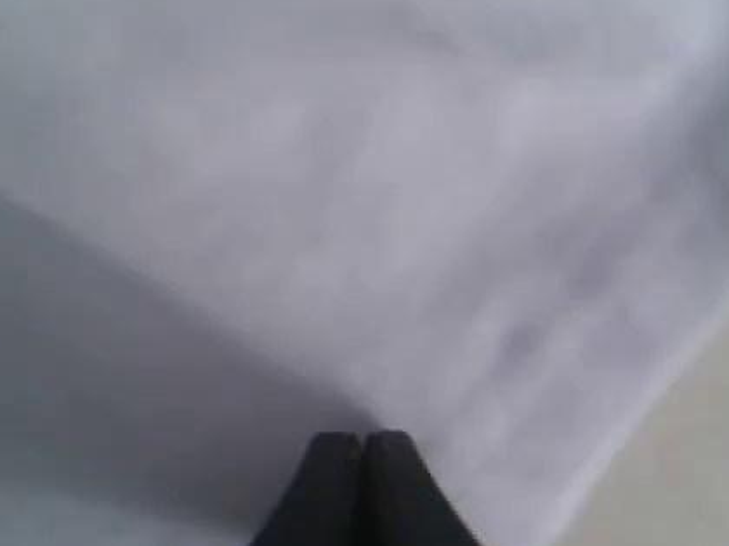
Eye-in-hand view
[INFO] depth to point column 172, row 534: 0.118 m
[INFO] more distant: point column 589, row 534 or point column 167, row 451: point column 589, row 534
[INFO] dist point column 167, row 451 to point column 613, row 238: 0.075 m
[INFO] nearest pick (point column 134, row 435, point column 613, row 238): point column 134, row 435
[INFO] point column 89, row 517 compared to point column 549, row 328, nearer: point column 89, row 517
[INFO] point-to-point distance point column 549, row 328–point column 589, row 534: 0.040 m
